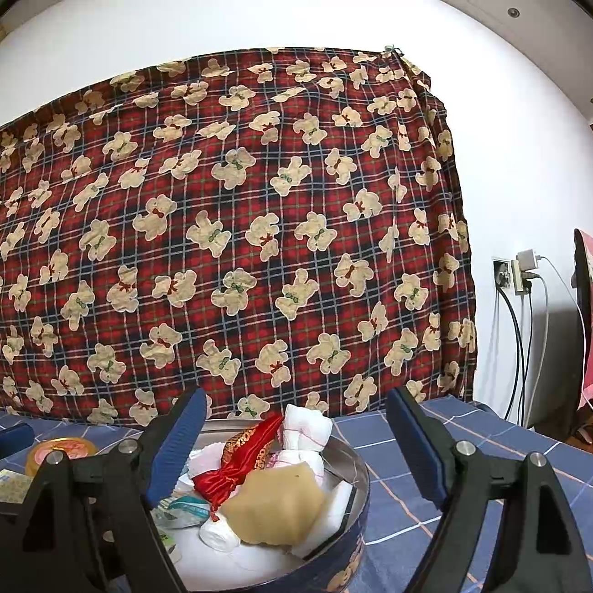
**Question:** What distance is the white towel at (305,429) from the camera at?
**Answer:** 0.269 m

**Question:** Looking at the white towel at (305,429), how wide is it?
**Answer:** 0.051 m

